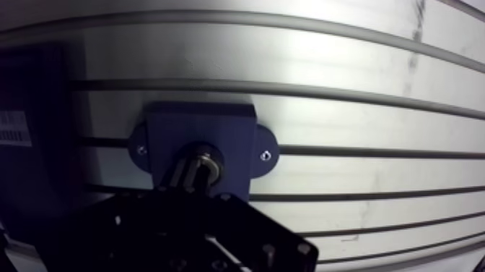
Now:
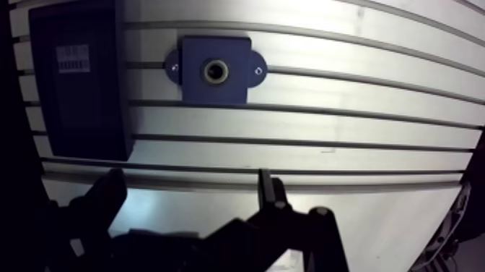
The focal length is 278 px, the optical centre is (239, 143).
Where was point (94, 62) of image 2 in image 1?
[36, 135]
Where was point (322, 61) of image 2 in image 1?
[356, 134]
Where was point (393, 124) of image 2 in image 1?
[431, 199]
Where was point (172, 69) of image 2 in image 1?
[138, 151]
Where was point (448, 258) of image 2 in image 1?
out of view
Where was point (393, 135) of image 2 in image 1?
[429, 211]
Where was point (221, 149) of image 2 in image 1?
hidden
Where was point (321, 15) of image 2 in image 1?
[360, 68]
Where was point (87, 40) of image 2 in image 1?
[23, 105]
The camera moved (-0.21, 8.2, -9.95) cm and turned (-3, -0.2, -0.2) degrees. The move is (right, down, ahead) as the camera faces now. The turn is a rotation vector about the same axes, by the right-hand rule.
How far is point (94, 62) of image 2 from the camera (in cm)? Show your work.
Same point in image 1: (36, 135)
Lens distortion: too large to triangulate
Depth ≈ 29.9 cm
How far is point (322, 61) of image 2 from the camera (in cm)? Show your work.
Same point in image 1: (356, 134)
Lens distortion: too large to triangulate
Depth ≈ 31.8 cm
